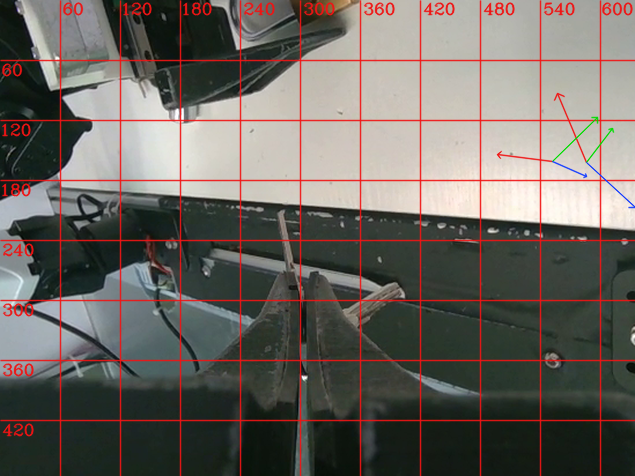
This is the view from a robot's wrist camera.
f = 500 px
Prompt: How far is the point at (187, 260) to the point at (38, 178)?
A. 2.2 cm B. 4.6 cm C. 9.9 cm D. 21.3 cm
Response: D

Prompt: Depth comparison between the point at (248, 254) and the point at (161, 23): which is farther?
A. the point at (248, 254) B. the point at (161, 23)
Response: A

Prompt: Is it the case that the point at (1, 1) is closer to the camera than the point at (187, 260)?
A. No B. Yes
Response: B

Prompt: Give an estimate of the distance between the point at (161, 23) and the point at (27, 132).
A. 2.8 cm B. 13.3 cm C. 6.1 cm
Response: B

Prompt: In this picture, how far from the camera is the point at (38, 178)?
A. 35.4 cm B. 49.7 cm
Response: A

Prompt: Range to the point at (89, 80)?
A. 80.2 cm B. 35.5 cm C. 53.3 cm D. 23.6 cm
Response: D

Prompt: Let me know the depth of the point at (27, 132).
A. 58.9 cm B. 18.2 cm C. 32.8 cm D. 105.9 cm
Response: C

